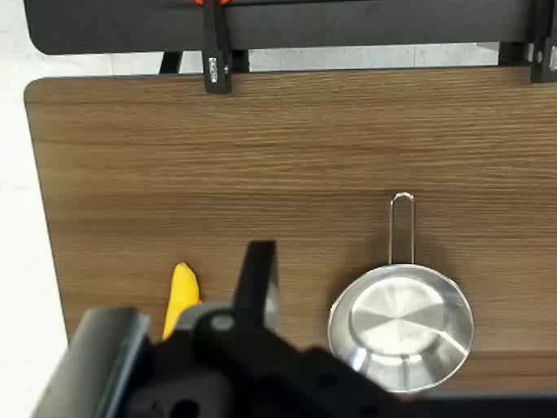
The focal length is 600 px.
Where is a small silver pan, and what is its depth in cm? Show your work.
Position in the image: (401, 314)
Endpoints: (366, 273), (473, 333)
Size in pixels = √((473 − 366)² + (333 − 273)²) = 123 px
Physical size ≈ 11.6 cm
Depth = focal length × physical size ÷ size in pixels = 600 × 11.6 ÷ 123 = 56.6 cm
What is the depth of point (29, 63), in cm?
120.3
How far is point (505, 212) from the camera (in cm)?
54.9
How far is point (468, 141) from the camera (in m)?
0.525
